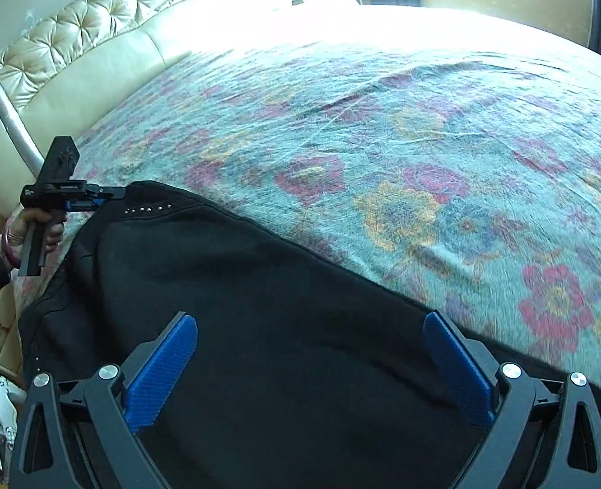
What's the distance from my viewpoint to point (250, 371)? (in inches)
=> 6.5 in
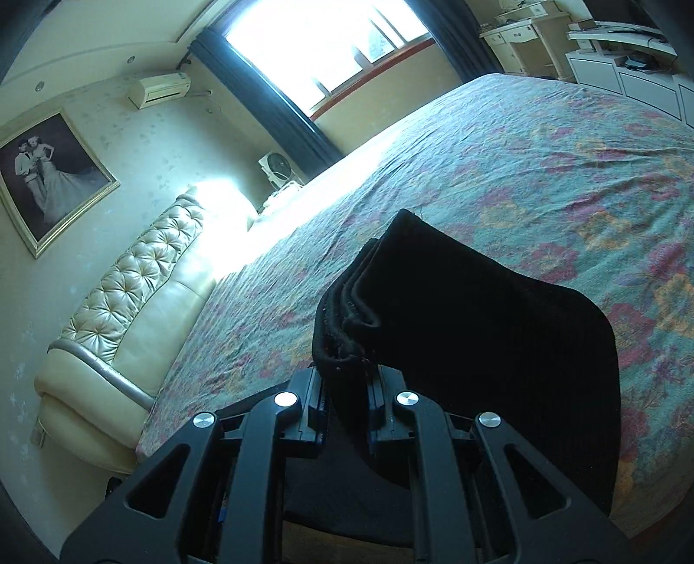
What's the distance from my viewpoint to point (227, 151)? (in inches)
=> 98.5 in
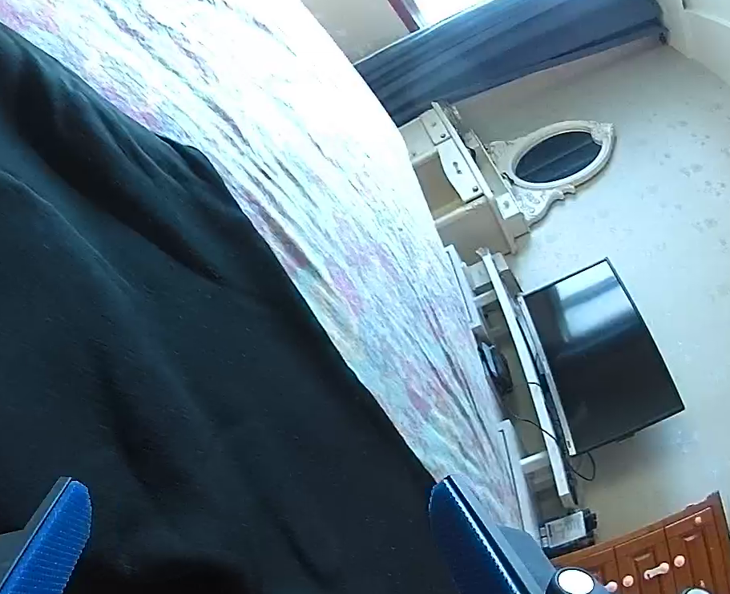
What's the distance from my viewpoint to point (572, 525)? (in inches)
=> 68.6 in
